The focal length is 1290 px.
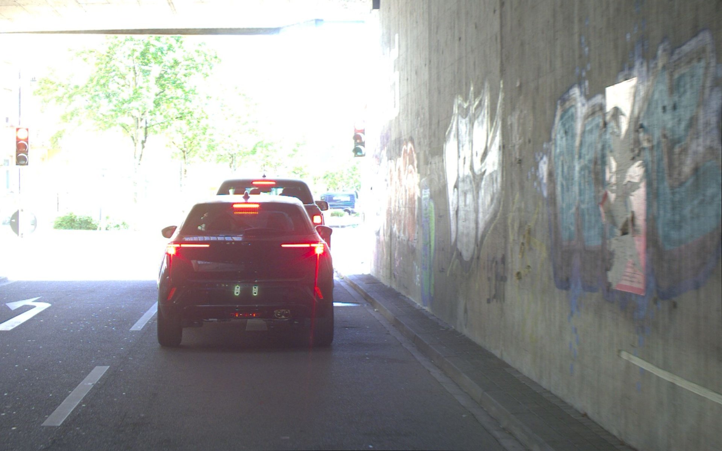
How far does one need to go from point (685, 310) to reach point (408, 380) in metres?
4.69

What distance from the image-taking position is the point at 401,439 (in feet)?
27.3

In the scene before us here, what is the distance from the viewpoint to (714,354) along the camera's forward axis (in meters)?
6.05

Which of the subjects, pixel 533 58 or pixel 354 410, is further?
pixel 533 58

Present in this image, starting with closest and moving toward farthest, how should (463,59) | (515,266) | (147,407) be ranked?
(147,407), (515,266), (463,59)

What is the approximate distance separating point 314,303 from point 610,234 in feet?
16.5

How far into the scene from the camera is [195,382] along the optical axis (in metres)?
10.7

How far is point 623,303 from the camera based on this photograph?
764 cm

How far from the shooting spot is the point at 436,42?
52.3 feet

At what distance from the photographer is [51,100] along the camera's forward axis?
62.4 meters

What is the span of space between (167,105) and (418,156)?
4789cm

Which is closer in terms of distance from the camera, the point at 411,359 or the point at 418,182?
the point at 411,359

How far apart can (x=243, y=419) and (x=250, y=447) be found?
1.00m

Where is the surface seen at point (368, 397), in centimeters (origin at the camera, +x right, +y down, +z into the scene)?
(8, 137, 1009)

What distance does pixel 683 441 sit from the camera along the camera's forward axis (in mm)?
6503

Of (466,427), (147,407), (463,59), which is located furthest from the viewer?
(463,59)

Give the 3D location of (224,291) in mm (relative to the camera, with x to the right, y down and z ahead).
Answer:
(-1313, 681, 12596)

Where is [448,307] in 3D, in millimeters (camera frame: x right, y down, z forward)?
(1049, 1008, 15016)

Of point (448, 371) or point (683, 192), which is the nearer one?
point (683, 192)

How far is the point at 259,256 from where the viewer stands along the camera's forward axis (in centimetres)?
1261

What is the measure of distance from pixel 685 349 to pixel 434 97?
9945 mm

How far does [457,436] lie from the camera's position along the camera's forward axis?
8.43 metres

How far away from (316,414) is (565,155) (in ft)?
8.32
